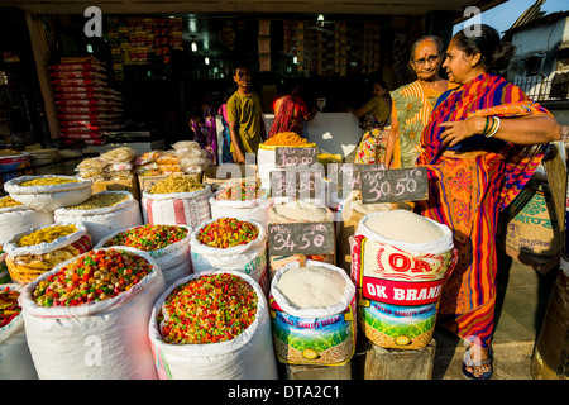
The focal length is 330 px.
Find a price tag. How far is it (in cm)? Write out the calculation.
Position in the image: (301, 238)
Endpoints: (268, 238), (334, 238)
Size in the image = 334 - 268 = 66 px
True size ≈ 28.0 cm
Distance from the camera = focal length * true size / size in the image = 330 * 28.0 / 66 = 140.0 cm
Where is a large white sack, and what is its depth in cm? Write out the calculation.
Position in the image: (95, 333)
Endpoints: (29, 347), (149, 319)
Size in the image = sqrt((149 - 29)^2 + (347 - 319)^2) = 123 px
True size ≈ 44.1 cm
Distance from the camera = focal length * true size / size in the image = 330 * 44.1 / 123 = 118.3 cm
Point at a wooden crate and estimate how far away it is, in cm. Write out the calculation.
Position in the image: (398, 363)
Endpoints: (364, 365), (434, 361)
Size in the image = sqrt((434 - 364)^2 + (365 - 361)^2) = 70 px
True size ≈ 29.3 cm
Distance from the camera = focal length * true size / size in the image = 330 * 29.3 / 70 = 138.1 cm
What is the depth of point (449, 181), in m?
1.544
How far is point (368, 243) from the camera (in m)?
1.338
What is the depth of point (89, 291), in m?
1.189
